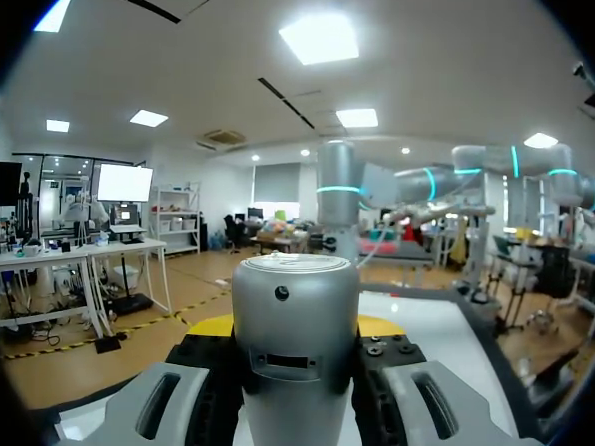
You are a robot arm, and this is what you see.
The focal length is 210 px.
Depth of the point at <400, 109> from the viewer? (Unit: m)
2.54 m
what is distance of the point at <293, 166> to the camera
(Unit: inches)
223 in
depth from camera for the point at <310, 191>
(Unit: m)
5.54 m
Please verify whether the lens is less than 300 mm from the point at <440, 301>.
No
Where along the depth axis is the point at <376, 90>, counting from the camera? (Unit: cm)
218 cm
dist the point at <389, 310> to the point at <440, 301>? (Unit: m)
0.23 m
